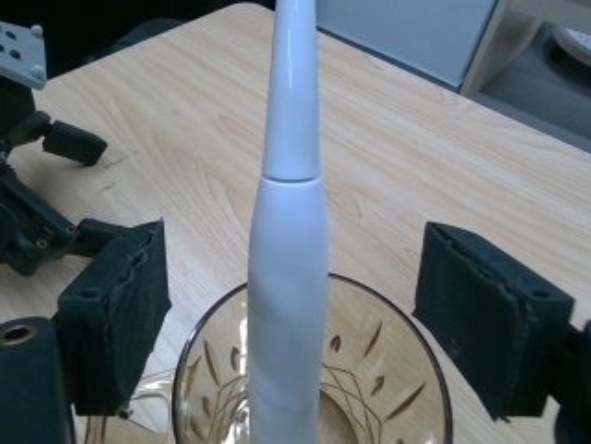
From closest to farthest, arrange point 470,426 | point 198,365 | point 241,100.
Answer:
point 198,365
point 470,426
point 241,100

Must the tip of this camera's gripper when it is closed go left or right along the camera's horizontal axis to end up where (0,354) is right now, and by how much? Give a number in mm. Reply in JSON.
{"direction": "left", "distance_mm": 42}

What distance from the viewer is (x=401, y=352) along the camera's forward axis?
135 mm

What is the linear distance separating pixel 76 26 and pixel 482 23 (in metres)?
1.278

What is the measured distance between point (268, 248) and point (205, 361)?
0.067 metres

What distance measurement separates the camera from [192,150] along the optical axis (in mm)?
317

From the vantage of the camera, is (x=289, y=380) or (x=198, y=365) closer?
(x=289, y=380)

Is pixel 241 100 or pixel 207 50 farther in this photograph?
pixel 207 50

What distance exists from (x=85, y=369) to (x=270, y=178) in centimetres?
5.0

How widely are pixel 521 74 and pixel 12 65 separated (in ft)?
5.745

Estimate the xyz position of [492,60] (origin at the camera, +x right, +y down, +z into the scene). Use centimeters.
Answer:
(64.1, -53.1, 137.1)

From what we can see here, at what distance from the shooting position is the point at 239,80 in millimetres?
383

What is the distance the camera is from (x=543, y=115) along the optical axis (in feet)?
4.588

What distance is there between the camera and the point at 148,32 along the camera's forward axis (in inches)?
58.69

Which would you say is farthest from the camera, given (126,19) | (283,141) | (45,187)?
(126,19)

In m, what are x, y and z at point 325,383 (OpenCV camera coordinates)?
(0.015, 0.080, 0.201)

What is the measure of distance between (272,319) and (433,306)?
0.123 feet

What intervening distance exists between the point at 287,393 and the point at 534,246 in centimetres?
24.5

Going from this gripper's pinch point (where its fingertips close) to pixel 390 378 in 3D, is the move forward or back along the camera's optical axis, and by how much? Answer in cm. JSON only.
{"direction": "forward", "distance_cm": 3.5}

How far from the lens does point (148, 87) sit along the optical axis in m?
0.368

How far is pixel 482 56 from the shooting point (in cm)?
127.0

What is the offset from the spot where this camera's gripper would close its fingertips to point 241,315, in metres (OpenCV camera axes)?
(-0.018, 0.026, 0.026)

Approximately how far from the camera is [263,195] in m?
0.088

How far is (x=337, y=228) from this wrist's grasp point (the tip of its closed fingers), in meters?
0.170

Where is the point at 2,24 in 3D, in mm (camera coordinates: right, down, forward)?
(-141, -95, 180)

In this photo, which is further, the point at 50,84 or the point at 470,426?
the point at 50,84

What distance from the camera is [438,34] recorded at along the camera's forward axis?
1291 mm
